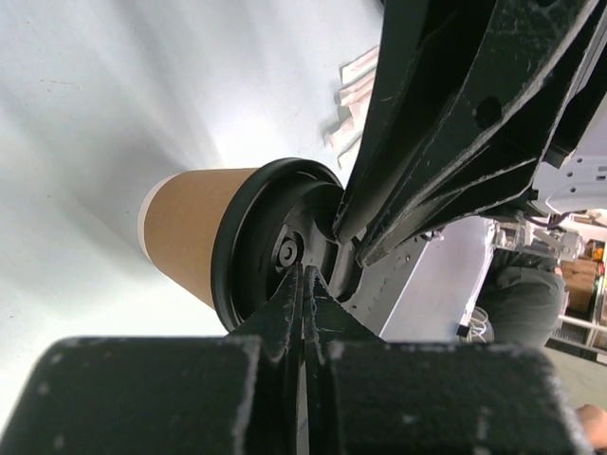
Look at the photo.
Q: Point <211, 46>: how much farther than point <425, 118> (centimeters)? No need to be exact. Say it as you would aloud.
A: eight centimetres
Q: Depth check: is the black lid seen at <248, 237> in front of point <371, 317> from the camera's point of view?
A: yes
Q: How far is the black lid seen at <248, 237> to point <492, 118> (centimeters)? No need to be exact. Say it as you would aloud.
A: nine centimetres
